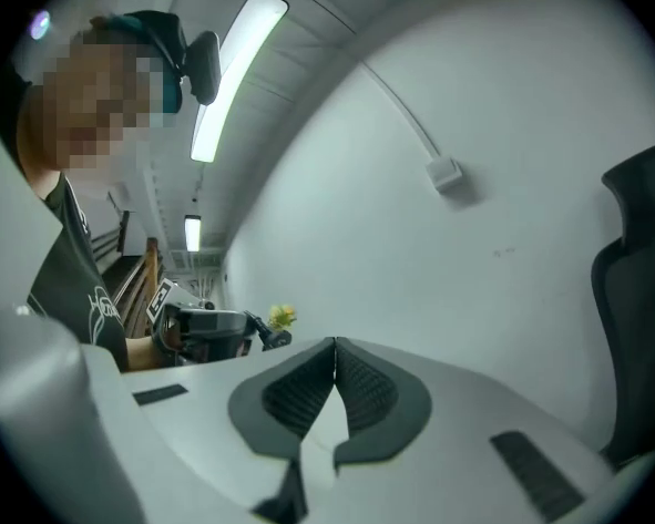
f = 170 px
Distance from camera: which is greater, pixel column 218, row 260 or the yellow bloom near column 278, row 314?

pixel column 218, row 260

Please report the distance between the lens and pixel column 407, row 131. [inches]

19.0

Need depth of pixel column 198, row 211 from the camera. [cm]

218.2

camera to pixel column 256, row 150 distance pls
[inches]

59.6

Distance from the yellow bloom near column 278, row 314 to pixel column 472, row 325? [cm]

74.3

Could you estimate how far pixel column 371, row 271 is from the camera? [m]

0.652

